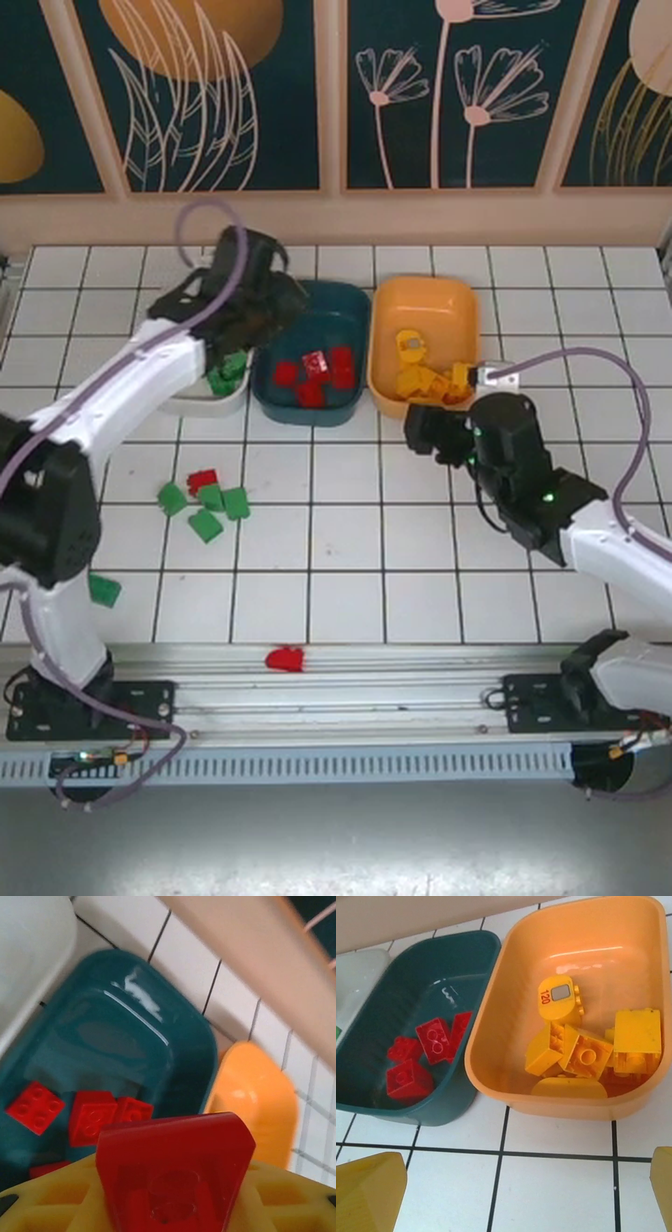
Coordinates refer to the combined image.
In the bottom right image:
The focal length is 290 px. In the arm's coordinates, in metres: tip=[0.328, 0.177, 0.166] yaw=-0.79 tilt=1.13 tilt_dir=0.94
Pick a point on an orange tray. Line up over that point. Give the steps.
Orange tray: at (579, 932)
Going straight down, the gripper lands at: (592, 1224)
Gap right in the picture: about 0.038 m (measured in the arm's xy plane; from this camera angle, the point appears left of the landing spot)
Gap up in the picture: about 0.299 m
Picture right, in the arm's axes = (cos(yaw), sin(yaw)) = (cos(-0.79), sin(-0.79)) = (0.704, -0.710)
Picture up, in the arm's axes = (-sin(yaw), cos(yaw)) = (0.710, 0.704)
Move = gap right * picture right + gap up * picture up = 0.038 * (0.704, -0.710) + 0.299 * (0.710, 0.704) = (0.239, 0.184) m
Target = tip + move = (0.328, 0.177) + (0.239, 0.184) = (0.567, 0.361) m
Distance to move = sqrt(0.239^2 + 0.184^2) = 0.302 m
Lined up to begin with (within 0.02 m)? 0.302 >= 0.02, so no
